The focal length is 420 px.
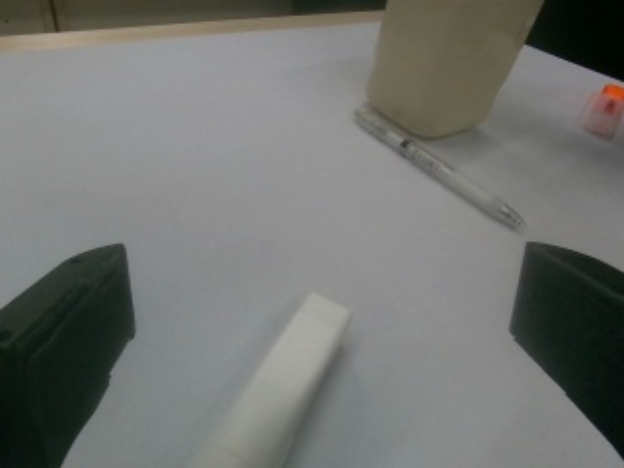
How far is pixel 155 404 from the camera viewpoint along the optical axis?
14.6 centimetres

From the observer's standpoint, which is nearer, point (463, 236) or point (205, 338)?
point (205, 338)

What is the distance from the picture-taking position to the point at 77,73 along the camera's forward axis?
315mm

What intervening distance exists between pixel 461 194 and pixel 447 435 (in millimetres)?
163

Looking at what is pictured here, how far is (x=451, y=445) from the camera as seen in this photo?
156 millimetres

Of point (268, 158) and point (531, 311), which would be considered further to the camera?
point (268, 158)

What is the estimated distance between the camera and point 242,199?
239 millimetres

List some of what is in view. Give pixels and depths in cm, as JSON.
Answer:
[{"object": "white cylindrical stick", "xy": [281, 385], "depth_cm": 13.7}]

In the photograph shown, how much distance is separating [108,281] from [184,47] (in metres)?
0.37

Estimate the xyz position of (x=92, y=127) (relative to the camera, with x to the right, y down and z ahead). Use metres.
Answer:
(-0.143, -0.069, 0.265)

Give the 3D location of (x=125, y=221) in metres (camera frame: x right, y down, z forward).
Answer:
(-0.095, -0.007, 0.209)

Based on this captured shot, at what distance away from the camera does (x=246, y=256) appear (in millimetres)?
207

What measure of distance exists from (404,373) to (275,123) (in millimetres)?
203

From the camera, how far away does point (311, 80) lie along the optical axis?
0.38 metres

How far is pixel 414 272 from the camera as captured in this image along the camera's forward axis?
0.22 metres

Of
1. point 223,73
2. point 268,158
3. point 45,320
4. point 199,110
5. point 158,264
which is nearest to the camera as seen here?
point 45,320

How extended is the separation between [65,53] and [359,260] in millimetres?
303

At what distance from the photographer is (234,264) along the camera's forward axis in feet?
0.66
